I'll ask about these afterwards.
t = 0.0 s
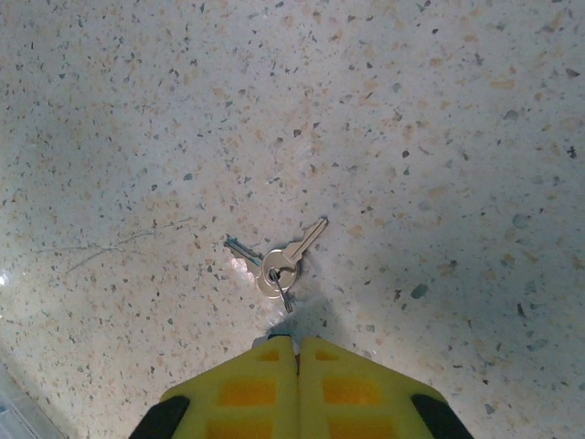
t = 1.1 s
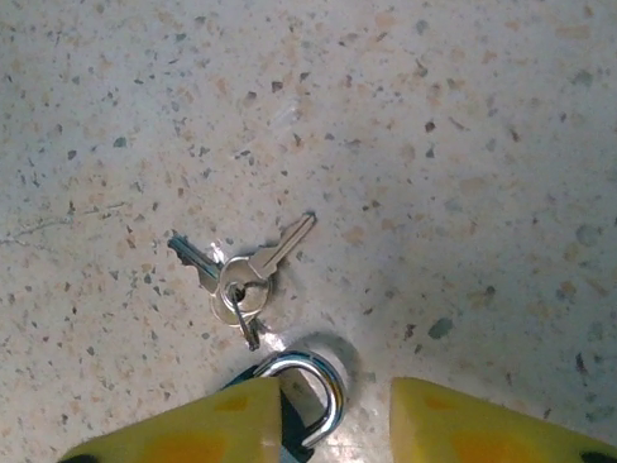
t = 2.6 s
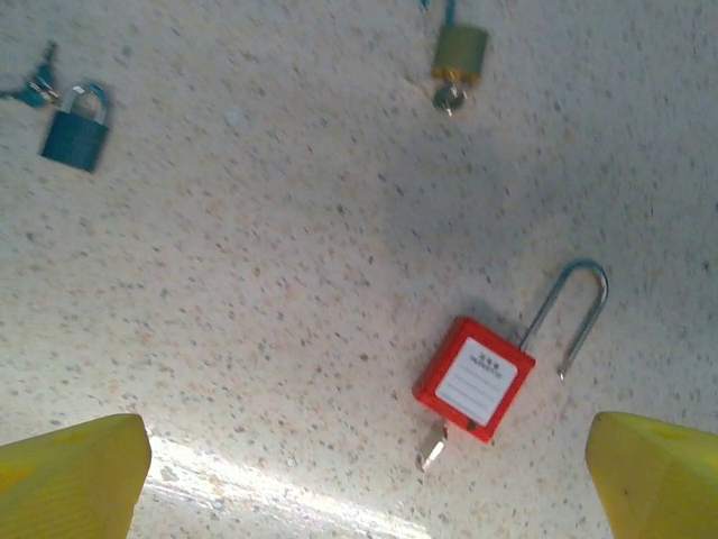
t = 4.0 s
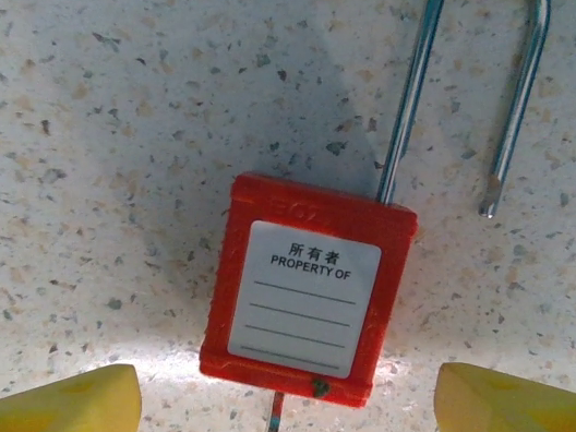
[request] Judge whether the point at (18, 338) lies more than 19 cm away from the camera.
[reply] no
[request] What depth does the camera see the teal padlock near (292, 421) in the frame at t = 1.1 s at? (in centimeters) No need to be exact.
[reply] 12 cm
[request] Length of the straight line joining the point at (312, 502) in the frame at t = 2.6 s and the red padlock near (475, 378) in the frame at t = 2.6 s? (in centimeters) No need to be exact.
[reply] 10 cm
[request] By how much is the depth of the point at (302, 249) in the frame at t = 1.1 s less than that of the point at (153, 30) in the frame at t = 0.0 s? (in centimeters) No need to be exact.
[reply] 3 cm
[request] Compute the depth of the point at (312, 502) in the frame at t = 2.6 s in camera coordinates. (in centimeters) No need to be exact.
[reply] 21 cm
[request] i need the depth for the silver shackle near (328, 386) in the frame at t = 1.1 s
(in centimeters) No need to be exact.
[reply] 11 cm
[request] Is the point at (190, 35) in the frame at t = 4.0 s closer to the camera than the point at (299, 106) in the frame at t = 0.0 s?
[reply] yes
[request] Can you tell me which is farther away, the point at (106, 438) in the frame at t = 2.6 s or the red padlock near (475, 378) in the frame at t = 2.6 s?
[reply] the red padlock near (475, 378) in the frame at t = 2.6 s
